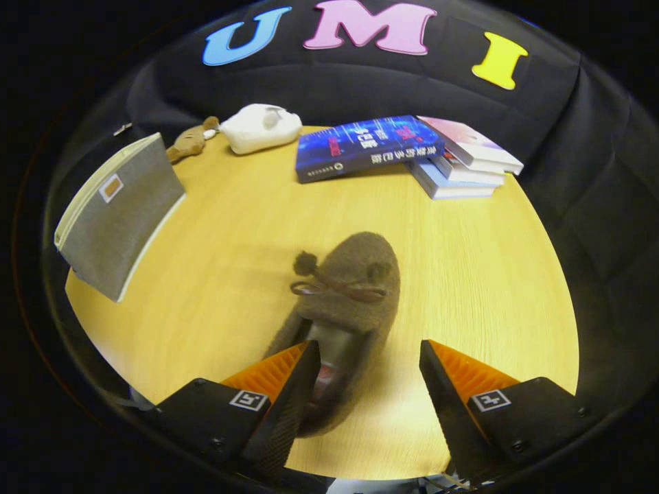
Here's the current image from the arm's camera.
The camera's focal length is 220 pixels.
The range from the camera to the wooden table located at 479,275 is 246 millimeters.
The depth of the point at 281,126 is 431 millimeters.
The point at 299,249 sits 297 millimeters from the camera.
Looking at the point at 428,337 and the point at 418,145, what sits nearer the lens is the point at 428,337.
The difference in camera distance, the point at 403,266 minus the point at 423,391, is 100 millimeters.
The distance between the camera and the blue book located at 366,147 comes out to 348 millimeters.
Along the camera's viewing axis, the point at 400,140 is 341 millimeters out.
